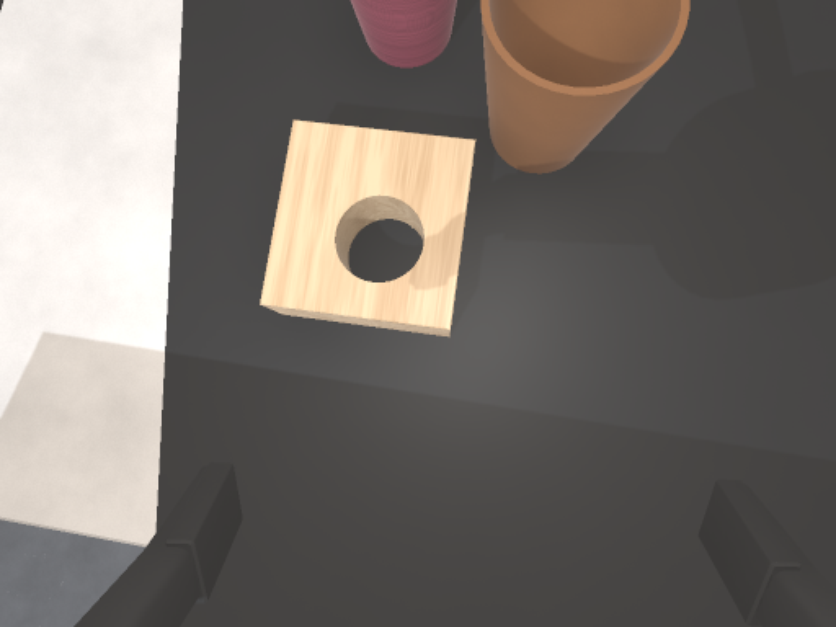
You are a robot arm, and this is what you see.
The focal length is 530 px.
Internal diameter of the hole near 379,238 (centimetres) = 4.1
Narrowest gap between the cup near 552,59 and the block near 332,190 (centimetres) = 1.2
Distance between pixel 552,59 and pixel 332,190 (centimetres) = 12.7
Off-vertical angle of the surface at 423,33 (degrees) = 6
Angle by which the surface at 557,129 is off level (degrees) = 83
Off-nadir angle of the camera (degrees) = 8
